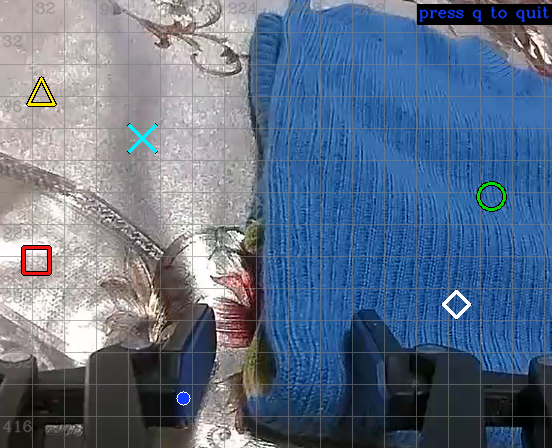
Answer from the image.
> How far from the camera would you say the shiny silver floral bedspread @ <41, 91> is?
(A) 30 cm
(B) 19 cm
B
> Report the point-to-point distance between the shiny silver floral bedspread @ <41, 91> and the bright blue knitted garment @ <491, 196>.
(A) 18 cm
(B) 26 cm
A
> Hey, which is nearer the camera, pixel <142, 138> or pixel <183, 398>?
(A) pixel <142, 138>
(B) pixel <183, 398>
B
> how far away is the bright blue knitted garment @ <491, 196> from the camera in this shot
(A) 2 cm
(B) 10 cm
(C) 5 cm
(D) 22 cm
D
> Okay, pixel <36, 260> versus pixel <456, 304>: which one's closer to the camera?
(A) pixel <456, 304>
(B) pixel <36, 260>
B
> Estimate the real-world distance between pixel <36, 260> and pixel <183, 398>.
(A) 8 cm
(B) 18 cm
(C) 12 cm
A
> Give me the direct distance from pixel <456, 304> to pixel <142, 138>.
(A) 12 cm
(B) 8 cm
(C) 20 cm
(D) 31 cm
A
